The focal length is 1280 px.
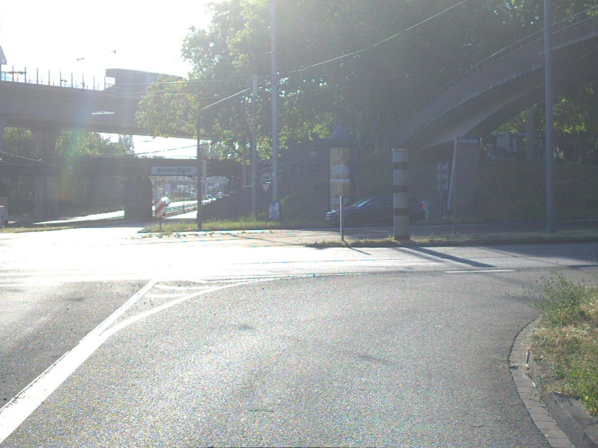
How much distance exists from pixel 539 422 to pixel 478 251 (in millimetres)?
22017

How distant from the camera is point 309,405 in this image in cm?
933

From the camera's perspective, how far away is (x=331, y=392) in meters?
9.85

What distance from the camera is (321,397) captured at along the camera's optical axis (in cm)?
966

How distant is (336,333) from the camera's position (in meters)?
13.8

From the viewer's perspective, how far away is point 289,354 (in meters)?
12.0

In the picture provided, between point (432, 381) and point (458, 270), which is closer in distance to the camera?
point (432, 381)

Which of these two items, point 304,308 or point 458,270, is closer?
point 304,308

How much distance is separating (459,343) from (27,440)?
6206 millimetres

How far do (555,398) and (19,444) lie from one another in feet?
12.6

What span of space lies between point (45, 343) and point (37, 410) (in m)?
4.09

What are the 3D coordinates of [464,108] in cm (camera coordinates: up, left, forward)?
(605, -870, 6757)

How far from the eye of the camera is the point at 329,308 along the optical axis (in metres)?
16.7

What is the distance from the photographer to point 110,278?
72.4 feet

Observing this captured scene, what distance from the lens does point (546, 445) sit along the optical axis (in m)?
7.99

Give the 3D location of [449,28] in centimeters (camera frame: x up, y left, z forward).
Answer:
(1183, -915, 7816)

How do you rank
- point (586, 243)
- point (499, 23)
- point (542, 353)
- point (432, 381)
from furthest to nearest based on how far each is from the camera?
point (499, 23) > point (586, 243) > point (542, 353) > point (432, 381)

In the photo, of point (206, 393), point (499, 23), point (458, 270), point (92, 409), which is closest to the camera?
point (92, 409)

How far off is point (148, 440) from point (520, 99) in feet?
181

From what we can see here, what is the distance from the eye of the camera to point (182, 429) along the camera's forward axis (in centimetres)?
829

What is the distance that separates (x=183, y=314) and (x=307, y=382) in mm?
5540

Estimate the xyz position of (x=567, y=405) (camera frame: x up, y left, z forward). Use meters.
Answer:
(-1.23, -1.83, 8.80)

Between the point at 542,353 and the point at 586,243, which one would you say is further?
the point at 586,243
